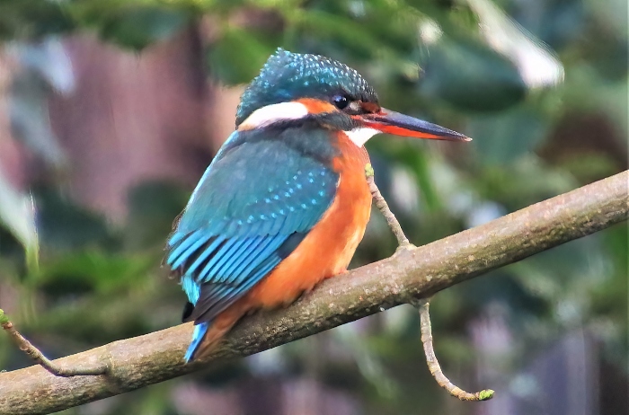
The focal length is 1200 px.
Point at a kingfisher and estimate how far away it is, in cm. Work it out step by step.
Position in the image: (280, 194)
Endpoints: (186, 361), (356, 73)
Size in the image = √((356 − 186)² + (361 − 73)²) = 334 px
Real size ≈ 11.8 cm
Distance = focal length × real size / size in the image = 1200 × 11.8 / 334 = 42.4 cm
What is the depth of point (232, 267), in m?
0.405
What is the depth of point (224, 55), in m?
0.503
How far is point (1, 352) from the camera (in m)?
0.506
